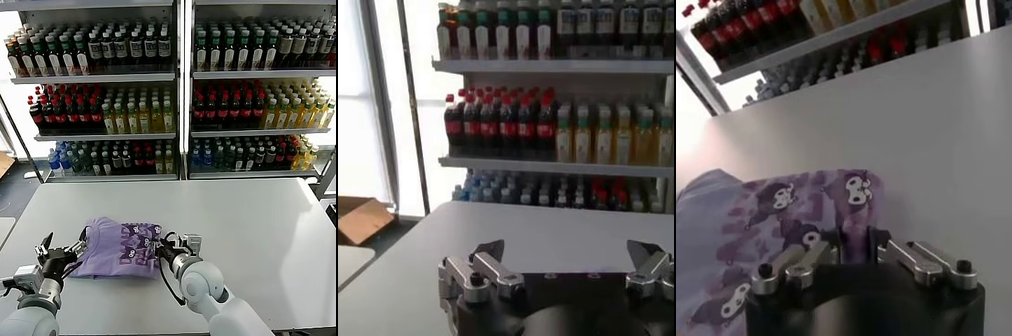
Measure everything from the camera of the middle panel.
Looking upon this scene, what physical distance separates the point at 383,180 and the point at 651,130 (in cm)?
181.3

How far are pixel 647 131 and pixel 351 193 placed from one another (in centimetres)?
209.8

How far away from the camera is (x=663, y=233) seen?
1.605 feet

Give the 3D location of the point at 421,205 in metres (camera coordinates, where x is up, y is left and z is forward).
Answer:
(-0.257, 0.575, 2.187)

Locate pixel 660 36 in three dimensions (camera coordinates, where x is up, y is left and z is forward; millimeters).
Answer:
(443, -517, 939)

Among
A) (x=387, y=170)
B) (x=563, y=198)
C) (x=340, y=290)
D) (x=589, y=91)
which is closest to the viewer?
(x=340, y=290)

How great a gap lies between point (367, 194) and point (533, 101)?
1.657m

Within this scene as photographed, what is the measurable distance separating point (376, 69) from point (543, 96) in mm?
1207

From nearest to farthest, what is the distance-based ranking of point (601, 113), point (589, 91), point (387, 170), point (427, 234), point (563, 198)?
point (427, 234) < point (601, 113) < point (563, 198) < point (589, 91) < point (387, 170)

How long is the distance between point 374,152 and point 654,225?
201.3 centimetres

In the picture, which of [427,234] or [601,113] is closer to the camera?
[427,234]

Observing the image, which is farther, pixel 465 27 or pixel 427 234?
pixel 465 27

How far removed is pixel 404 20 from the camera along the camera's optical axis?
1.005 m

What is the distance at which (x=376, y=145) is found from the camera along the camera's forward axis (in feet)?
7.009

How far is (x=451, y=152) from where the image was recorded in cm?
123.2

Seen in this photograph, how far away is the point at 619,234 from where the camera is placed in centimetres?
49.4

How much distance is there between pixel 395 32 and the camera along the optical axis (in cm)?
182.9

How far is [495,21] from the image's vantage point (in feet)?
3.532

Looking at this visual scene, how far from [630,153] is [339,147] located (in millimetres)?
1959

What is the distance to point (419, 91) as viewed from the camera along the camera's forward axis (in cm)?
186.6

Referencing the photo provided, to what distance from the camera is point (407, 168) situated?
6.944 ft

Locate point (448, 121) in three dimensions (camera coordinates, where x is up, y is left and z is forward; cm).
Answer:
(17.8, 21.4, 118.5)
